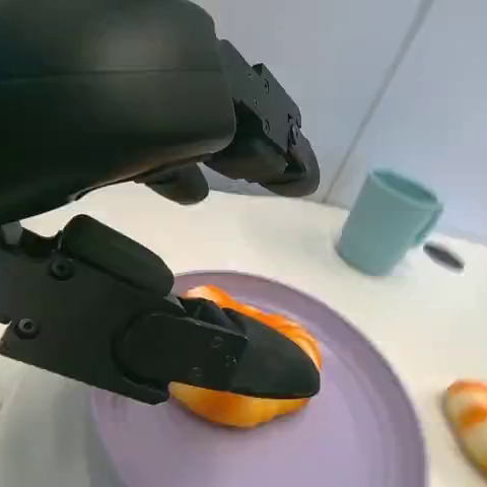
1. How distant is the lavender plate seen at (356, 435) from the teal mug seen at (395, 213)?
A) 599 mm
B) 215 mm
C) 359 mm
B
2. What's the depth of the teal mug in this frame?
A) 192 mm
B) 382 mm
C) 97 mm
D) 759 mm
B
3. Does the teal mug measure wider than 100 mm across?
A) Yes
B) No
B
